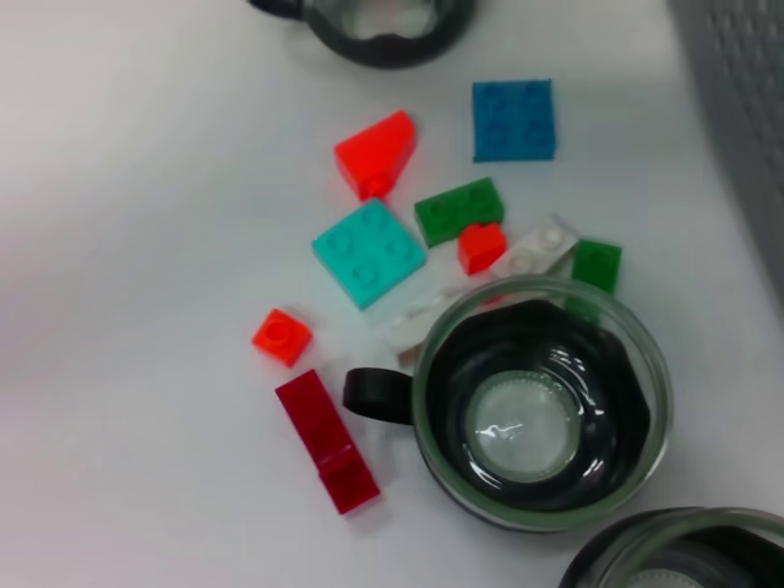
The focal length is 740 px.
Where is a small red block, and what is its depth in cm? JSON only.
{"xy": [371, 158], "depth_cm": 27.6}
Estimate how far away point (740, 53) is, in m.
0.248
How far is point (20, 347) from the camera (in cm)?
26.9
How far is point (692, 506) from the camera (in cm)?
24.1
